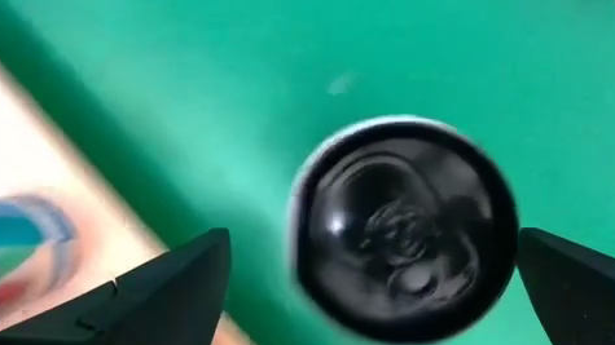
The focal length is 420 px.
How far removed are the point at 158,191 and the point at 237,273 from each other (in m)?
0.068

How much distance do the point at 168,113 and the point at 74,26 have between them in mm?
74

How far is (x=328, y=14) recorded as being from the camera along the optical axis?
23.8 cm

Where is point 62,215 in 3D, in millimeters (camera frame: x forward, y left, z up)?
(208, 117, -21)

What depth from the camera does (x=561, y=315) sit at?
0.280 feet

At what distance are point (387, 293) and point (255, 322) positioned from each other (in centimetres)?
18.8

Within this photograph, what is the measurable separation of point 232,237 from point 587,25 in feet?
0.780

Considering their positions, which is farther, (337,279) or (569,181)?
(569,181)

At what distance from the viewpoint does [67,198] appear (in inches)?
8.38

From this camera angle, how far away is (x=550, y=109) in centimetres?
23.0

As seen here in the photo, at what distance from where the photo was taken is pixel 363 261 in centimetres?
9.1

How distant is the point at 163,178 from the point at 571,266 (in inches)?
8.82

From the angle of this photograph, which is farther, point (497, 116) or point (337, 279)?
point (497, 116)

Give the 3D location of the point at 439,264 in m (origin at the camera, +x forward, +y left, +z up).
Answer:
(0.091, -0.029, -0.020)

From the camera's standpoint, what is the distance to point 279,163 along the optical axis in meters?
0.249

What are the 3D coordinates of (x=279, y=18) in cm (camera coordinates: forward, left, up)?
(24.1, 1.6, 8.8)

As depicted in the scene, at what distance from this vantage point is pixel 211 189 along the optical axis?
25.4cm

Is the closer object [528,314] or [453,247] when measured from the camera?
[453,247]

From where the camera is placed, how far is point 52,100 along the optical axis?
0.846 feet

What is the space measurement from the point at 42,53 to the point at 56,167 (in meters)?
0.087

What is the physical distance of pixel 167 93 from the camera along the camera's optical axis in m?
0.251
